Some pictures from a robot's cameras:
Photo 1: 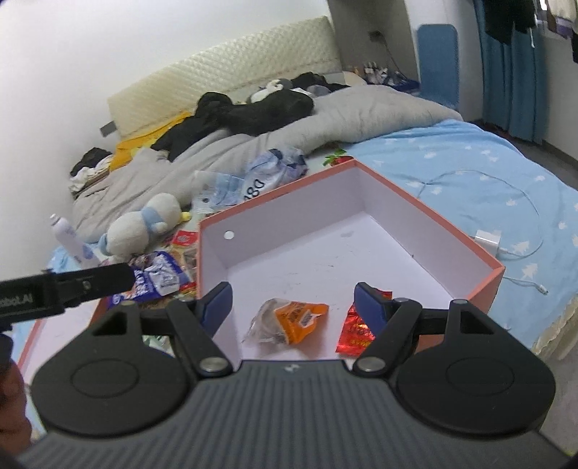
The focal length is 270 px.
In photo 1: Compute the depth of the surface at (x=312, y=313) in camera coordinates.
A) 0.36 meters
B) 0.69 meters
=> A
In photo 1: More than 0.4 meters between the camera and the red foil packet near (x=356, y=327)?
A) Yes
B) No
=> B
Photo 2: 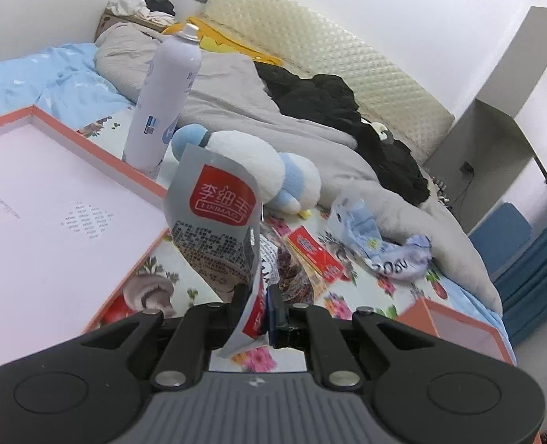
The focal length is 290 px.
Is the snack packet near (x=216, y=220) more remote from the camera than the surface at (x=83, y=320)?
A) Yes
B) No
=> B
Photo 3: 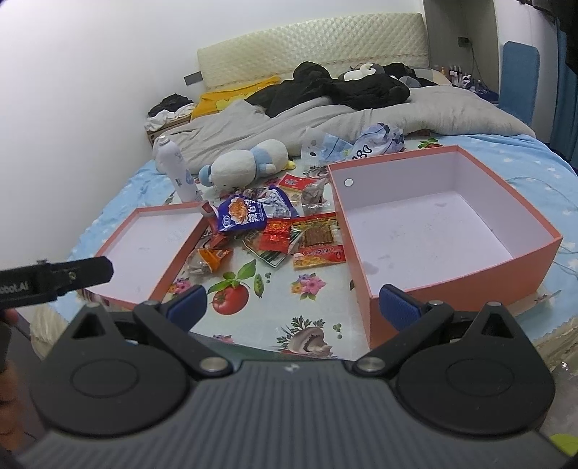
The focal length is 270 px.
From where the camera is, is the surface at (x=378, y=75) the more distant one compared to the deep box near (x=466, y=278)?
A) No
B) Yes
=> B
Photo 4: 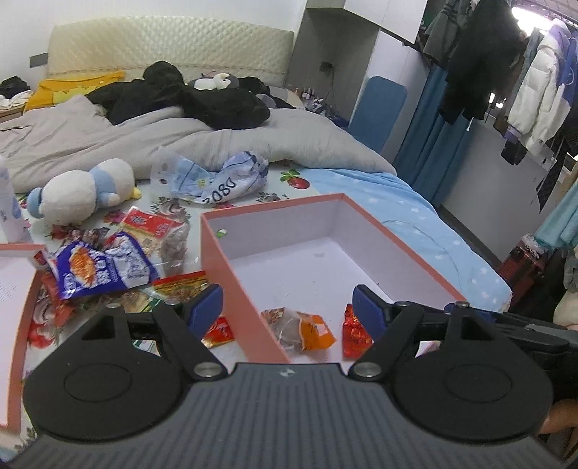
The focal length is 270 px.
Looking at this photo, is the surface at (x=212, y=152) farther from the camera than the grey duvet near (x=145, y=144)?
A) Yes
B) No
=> A
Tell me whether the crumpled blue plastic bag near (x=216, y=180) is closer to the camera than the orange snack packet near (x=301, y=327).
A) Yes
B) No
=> B
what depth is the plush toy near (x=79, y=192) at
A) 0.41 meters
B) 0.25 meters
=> A
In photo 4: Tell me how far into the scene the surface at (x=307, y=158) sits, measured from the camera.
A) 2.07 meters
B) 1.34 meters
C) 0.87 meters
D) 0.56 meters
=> C
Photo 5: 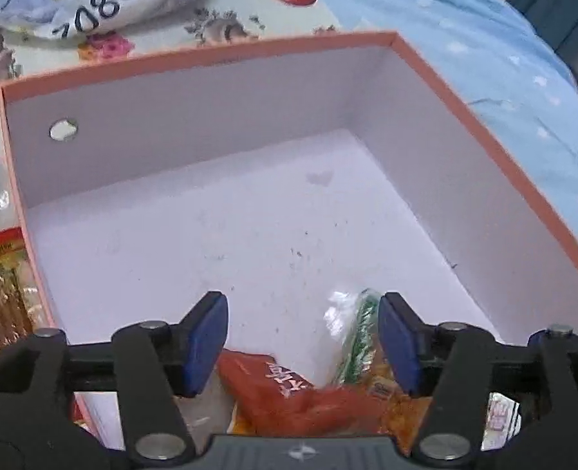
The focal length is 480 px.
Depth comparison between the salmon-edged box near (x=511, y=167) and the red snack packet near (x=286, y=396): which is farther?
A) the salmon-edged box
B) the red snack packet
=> A
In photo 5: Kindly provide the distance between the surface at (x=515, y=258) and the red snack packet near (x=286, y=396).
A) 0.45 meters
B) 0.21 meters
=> B
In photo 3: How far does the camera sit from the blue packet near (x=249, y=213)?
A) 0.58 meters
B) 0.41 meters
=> A
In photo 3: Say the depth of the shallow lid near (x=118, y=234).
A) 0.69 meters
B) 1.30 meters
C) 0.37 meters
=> A
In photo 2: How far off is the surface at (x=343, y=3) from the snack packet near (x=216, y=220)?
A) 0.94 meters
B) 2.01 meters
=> B
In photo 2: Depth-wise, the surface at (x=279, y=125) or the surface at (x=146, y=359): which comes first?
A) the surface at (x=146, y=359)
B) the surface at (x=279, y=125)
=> A
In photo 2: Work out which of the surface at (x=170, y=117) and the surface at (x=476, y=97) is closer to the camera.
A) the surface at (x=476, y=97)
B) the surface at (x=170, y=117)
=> B
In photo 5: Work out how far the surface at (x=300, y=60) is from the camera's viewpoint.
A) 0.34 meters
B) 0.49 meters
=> A
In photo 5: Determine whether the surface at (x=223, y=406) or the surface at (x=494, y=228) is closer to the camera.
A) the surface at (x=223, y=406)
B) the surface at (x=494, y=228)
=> A
